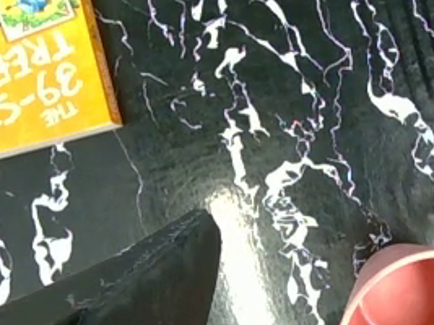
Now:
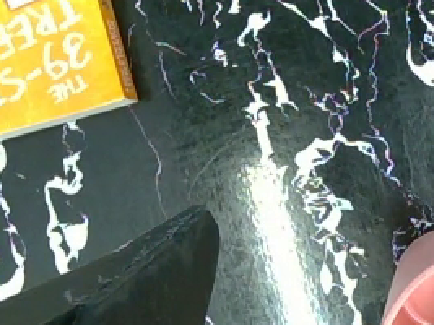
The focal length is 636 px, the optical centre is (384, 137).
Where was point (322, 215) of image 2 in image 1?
[290, 231]
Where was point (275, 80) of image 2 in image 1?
[249, 108]
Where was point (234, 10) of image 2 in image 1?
[213, 45]
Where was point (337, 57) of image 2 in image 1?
[305, 89]
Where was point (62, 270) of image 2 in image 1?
[46, 281]
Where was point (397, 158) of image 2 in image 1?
[358, 180]
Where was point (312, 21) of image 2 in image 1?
[283, 57]
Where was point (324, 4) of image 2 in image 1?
[294, 41]
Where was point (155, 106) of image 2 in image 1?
[138, 130]
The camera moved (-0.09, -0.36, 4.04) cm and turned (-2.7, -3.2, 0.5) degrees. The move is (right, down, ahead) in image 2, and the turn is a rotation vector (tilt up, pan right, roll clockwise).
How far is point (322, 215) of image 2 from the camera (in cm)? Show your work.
Same point in image 1: (290, 231)
Lens distortion: small
With the camera's turn undone = (290, 231) rotated by (2.7, 3.2, -0.5) degrees = (327, 201)
Shift in y = 201 − 215 = -14 px
Pixels from centre = 201 − 137 = 64 px
Depth = (focal length × move down − pixels from centre × move ahead) / shift = (636 × (-0.36) − 64 × 4.04) / (-14) = (-228.96 − 258.56) / (-14) = -487.52 / (-14) = 34.8 cm
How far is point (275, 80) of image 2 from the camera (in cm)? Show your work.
Same point in image 1: (249, 108)
Lens distortion: small
With the camera's turn undone = (249, 108) rotated by (2.7, 3.2, -0.5) degrees = (285, 79)
Shift in x = 285 − 275 = 10 px
Pixels from centre = 285 − 384 = -99 px
Depth = (focal length × move right − pixels from centre × move ahead) / shift = (636 × (-0.09) − (-99) × 4.04) / 10 = (-57.24 − (-399.96)) / 10 = 342.72 / 10 = 34.3 cm
